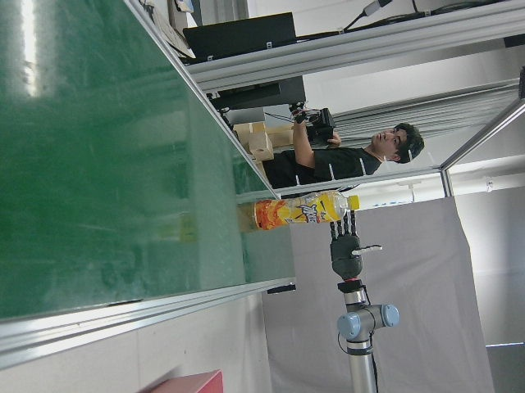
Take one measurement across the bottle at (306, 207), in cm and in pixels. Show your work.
Actual span ~ 5.9 cm
Endpoints: (305, 196), (308, 222)
Apparent span = sqrt((308 - 305)**2 + (222 - 196)**2) = 26 px
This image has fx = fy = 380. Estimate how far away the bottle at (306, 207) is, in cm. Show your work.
Distance from the camera = focal length * actual span / apparent span = 380 * 5.9 / 26 = 86.2 cm
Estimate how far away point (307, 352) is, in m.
1.668
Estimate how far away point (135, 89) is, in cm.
30.4
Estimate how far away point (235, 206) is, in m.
0.622
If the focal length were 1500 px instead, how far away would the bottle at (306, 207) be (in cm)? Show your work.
Distance from the camera = focal length * actual span / apparent span = 1500 * 5.9 / 26 = 340.4 cm
